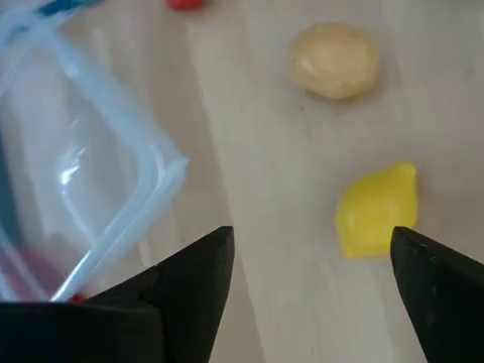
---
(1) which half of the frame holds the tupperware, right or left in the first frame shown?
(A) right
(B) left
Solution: (B)
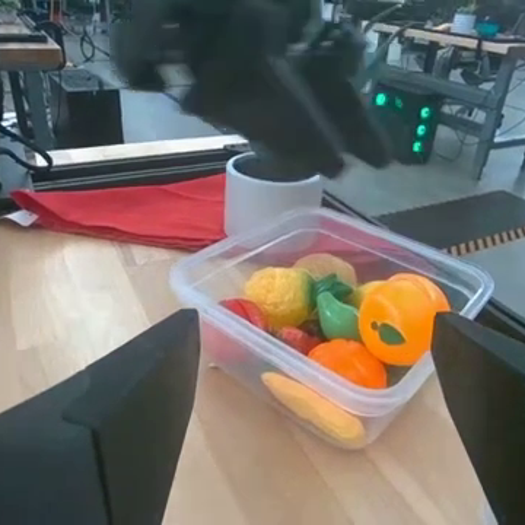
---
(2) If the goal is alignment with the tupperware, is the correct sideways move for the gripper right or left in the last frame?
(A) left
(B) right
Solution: (B)
